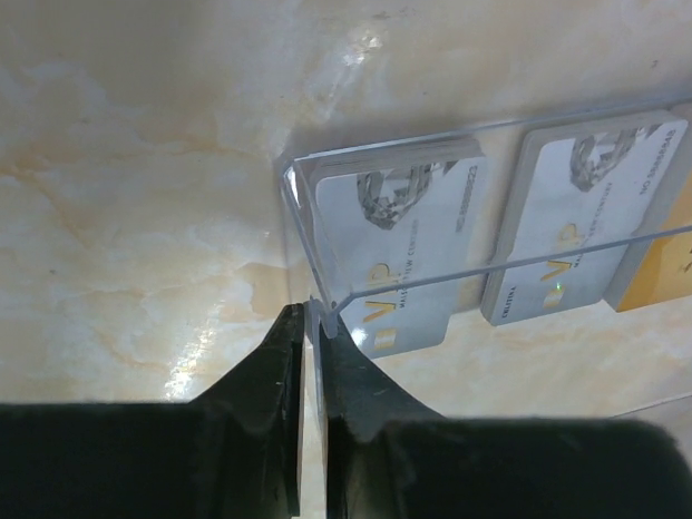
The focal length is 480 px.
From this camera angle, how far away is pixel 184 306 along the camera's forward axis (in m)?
0.169

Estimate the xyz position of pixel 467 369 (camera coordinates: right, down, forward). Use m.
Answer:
(0.062, 0.057, 0.253)

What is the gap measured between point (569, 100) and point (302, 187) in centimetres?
9.3

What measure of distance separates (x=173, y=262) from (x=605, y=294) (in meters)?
0.188

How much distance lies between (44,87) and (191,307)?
0.280ft

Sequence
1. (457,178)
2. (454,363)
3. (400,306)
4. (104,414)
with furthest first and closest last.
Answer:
(454,363) > (400,306) > (457,178) > (104,414)

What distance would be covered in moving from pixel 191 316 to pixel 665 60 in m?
0.183

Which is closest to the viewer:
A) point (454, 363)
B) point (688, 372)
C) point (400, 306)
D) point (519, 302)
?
point (400, 306)

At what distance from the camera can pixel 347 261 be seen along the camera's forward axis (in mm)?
164

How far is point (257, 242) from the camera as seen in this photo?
0.160 metres

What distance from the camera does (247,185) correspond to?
0.145 meters

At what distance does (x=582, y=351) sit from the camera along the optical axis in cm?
27.6

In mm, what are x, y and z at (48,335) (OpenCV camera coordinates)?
(-103, 26, 158)

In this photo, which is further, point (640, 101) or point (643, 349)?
point (643, 349)

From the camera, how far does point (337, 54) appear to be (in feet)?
0.422

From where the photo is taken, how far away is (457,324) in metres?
0.225

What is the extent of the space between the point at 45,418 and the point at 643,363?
349 millimetres

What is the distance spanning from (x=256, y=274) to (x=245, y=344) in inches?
1.47

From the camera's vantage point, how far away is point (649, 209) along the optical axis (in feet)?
0.633

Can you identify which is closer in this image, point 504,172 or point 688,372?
point 504,172

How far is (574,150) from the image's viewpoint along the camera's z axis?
16.7cm

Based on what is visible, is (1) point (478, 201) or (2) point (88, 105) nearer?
(2) point (88, 105)

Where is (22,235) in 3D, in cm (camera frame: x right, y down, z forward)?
(-9.4, -0.7, 13.3)
